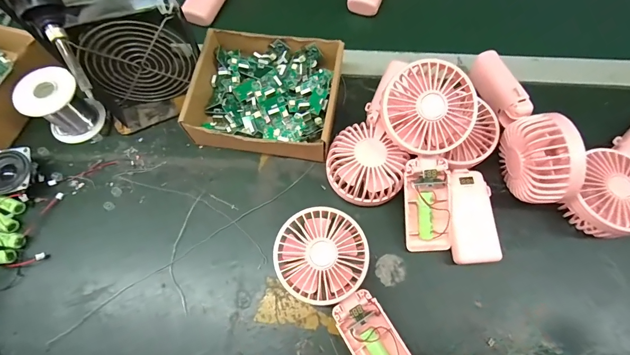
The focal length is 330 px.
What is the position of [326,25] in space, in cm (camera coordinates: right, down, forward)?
(3.3, -43.5, 95.9)

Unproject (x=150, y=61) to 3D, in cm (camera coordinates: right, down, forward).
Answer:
(-18.2, -12.8, 36.8)

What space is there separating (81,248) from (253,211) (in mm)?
192

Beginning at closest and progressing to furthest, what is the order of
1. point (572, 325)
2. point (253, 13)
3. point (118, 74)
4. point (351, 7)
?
1. point (572, 325)
2. point (118, 74)
3. point (351, 7)
4. point (253, 13)

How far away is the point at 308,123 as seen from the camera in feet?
1.27

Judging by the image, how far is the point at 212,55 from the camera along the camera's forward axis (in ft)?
1.33

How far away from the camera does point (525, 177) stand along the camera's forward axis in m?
0.33

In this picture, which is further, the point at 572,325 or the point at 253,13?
the point at 253,13

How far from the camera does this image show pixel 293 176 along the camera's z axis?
0.39 metres

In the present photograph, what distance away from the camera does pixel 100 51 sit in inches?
13.48

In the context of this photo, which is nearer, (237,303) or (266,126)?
(237,303)

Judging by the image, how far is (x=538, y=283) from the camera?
340 mm

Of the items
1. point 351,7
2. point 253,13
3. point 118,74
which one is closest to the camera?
point 118,74

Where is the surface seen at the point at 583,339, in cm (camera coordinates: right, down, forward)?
(25.7, 15.5, 32.0)

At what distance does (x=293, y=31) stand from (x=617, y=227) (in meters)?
0.90

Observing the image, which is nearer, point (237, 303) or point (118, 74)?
point (237, 303)

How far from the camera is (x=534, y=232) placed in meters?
0.36

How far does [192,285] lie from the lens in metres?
0.35

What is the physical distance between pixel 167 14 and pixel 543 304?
468 mm

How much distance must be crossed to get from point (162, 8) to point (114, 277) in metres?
0.28

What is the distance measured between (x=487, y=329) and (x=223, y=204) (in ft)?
0.99

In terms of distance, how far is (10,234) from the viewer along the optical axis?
0.36 meters

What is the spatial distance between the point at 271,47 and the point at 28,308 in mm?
385
